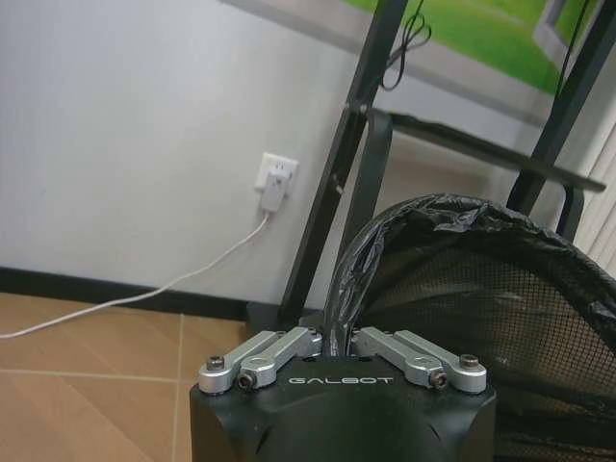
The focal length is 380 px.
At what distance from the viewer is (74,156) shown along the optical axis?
29.45 inches

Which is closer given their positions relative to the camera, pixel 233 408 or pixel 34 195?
pixel 233 408

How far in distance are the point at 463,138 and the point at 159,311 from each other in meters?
0.760

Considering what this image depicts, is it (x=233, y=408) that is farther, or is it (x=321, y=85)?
(x=321, y=85)

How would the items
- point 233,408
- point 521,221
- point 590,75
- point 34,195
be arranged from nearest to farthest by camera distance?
1. point 233,408
2. point 521,221
3. point 34,195
4. point 590,75

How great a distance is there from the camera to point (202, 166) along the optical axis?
819 mm

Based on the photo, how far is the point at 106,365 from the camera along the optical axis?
2.308 feet

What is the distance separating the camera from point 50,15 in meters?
0.659

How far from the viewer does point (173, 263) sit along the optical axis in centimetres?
88.0

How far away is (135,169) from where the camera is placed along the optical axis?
0.786 m

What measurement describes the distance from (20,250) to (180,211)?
0.333 m

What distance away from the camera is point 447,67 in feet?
2.888

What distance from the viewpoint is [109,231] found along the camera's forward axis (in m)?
0.818

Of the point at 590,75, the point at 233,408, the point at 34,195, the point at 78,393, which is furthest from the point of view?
the point at 590,75

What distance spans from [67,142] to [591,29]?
3.756 feet

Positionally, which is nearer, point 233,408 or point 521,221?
point 233,408

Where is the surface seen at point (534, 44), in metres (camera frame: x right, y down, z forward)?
(0.548, -0.465, 0.916)

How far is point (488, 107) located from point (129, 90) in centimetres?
82.9

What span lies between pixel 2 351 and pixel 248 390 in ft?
2.469

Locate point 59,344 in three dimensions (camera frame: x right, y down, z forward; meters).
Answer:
(-0.477, 0.207, 0.715)

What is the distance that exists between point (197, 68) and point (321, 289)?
0.590 m

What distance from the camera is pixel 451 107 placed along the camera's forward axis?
0.922 metres

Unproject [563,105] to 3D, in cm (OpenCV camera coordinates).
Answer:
(59.2, -30.4, 87.7)
